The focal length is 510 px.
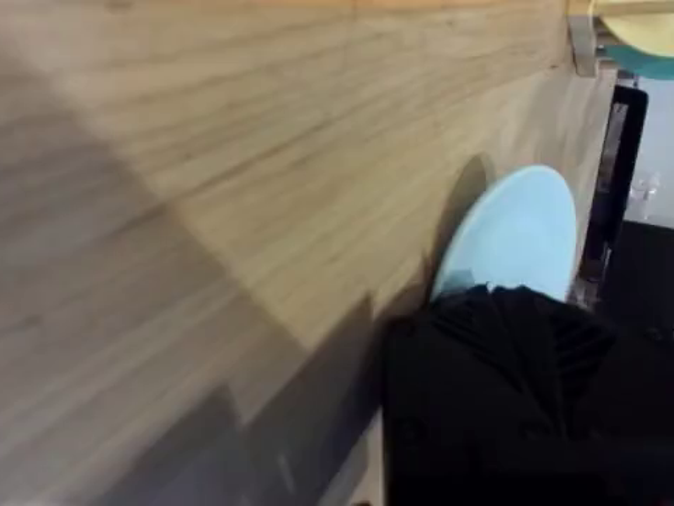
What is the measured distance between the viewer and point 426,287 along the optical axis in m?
0.20

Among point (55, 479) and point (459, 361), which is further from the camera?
point (459, 361)

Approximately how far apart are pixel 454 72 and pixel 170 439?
0.14 m

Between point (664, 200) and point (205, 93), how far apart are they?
2675mm

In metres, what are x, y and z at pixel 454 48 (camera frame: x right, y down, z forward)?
(0.039, -0.067, 0.167)

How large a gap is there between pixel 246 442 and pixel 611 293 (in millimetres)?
2501

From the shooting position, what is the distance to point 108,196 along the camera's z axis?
68 mm

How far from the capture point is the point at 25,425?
0.07 m

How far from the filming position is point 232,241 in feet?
0.30

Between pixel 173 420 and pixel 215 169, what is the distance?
0.139ft

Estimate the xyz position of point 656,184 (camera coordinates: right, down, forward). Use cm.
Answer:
(146.9, -31.3, 226.6)

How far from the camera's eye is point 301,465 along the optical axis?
13.1 cm

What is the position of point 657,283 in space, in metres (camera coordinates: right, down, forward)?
(1.420, 0.134, 2.176)

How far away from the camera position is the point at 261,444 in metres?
0.11

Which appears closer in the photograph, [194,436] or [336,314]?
[194,436]

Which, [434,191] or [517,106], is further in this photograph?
[517,106]

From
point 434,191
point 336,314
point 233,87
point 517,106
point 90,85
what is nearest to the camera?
point 90,85

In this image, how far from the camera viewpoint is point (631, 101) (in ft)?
3.94

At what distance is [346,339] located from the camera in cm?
13.9

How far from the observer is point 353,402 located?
0.15 meters

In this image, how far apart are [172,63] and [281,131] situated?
1.07 inches

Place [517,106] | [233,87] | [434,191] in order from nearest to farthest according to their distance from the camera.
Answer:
1. [233,87]
2. [434,191]
3. [517,106]
